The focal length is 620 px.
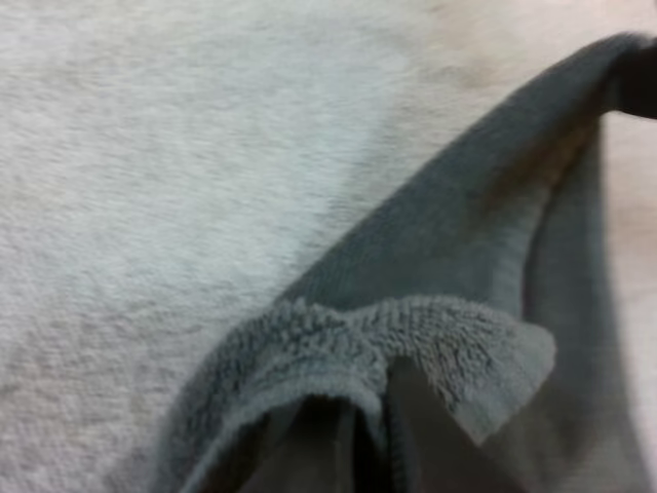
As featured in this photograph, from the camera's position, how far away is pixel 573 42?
1.252 ft
